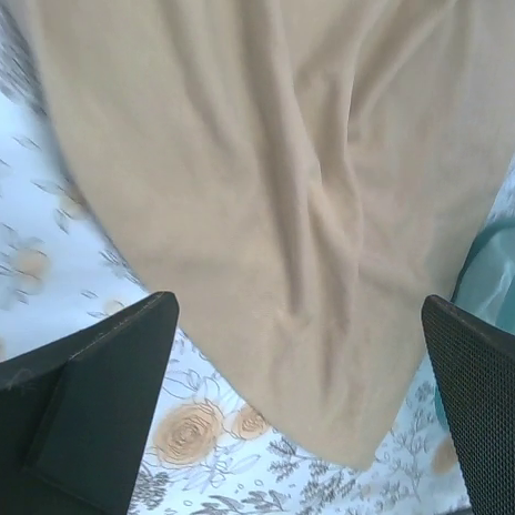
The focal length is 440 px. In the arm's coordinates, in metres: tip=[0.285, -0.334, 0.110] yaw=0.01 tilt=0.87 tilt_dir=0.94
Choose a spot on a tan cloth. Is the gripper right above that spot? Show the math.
Tan cloth: pixel (290, 149)
Where the gripper would land: (192, 253)
Gap right in the picture ≈ 0.059 m
Gap up in the picture ≈ 0.053 m
Picture right, in the arm's axes = (cos(yaw), sin(yaw)) = (cos(0.01), sin(0.01)) = (1.000, 0.010)
Picture up, in the arm's axes = (-sin(yaw), cos(yaw)) = (-0.010, 1.000)
Move = gap right × picture right + gap up × picture up = 0.059 × (1.000, 0.010) + 0.053 × (-0.010, 1.000) = (0.058, 0.054) m
Goal = tip + move = (0.285, -0.334) + (0.058, 0.054) = (0.343, -0.280) m
Distance to move = √(0.058² + 0.054²) = 0.079 m
Lined up (within 0.02 m)? 0.079 ≥ 0.02, so no
